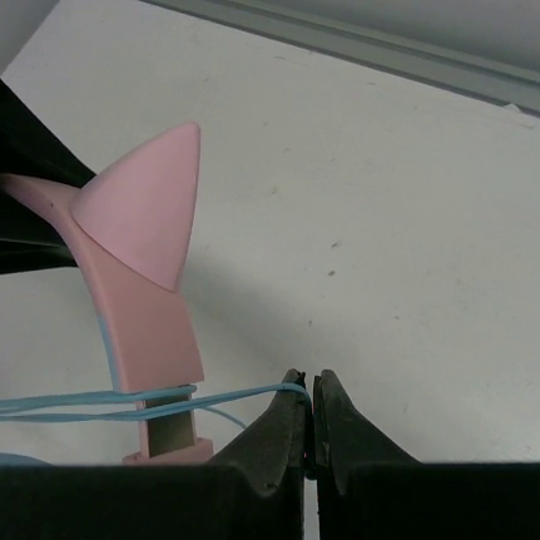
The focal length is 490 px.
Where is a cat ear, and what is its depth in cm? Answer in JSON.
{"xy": [134, 209], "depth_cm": 14.4}
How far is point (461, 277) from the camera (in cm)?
39.6
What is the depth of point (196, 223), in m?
0.485
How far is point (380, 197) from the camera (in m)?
0.439
